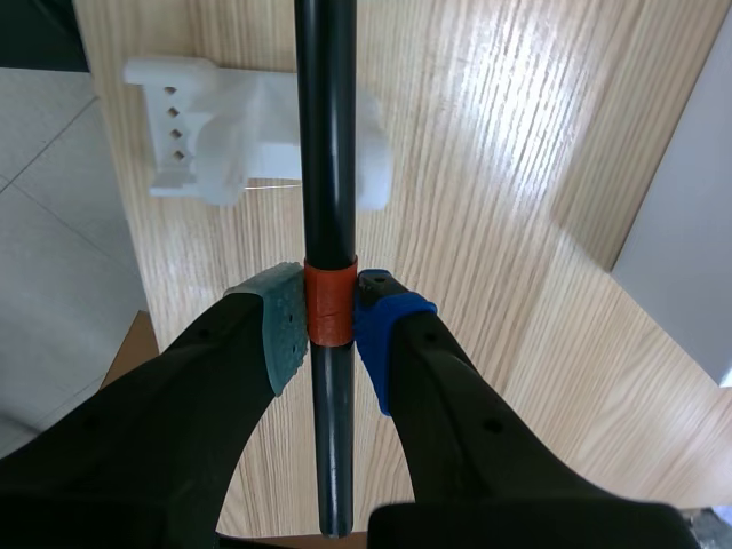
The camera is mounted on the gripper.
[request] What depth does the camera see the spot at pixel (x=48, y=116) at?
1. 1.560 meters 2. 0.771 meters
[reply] 2
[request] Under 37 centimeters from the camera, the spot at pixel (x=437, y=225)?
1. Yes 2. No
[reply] 1
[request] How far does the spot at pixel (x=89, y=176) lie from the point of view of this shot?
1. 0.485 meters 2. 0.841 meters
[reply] 2
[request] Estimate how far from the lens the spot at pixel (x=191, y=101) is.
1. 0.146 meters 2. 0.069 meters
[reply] 1
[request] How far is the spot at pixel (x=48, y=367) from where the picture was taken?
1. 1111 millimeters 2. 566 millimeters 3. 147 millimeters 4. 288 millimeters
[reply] 1
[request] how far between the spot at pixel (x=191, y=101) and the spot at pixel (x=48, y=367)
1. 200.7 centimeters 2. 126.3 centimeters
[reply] 2
